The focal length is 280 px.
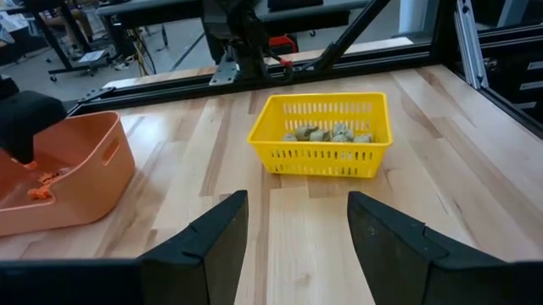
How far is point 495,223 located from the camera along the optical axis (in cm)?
24.2

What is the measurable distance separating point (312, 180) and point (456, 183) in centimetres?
14.9

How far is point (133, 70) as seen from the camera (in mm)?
3456

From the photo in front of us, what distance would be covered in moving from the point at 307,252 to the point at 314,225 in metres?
0.030

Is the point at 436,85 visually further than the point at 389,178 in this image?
Yes

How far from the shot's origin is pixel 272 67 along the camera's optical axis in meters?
0.569

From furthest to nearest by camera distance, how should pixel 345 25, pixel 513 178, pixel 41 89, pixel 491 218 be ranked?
pixel 41 89 > pixel 345 25 > pixel 513 178 > pixel 491 218

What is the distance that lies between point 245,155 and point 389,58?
0.356 m

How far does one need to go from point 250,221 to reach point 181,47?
4.003 meters

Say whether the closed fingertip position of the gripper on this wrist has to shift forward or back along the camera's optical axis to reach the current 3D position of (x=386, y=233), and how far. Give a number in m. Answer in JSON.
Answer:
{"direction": "back", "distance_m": 0.034}

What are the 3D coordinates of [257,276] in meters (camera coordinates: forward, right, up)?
(0.238, -0.014, -0.106)

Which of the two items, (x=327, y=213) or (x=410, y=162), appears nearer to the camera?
(x=327, y=213)

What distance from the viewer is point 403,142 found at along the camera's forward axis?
347mm

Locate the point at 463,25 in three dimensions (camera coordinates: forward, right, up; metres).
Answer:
(0.439, 0.306, 0.209)

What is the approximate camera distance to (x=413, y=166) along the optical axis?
312mm

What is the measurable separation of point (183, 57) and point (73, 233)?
3455mm

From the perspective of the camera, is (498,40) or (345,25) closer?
(498,40)

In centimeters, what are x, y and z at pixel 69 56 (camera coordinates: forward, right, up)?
(394.4, -297.2, 143.7)

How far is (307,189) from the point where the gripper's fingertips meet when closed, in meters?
0.204

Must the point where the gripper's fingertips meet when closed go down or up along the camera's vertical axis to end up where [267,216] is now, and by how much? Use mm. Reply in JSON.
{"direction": "down", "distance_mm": 45}

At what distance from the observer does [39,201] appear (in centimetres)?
36.0

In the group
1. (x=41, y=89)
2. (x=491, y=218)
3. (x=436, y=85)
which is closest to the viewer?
(x=491, y=218)

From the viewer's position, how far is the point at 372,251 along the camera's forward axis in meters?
0.085

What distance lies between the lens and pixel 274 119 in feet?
1.225

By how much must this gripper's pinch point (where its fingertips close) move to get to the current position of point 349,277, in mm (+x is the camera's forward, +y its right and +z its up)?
(115, 52, -82)

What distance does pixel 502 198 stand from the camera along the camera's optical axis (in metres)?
0.260

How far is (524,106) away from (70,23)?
4831mm
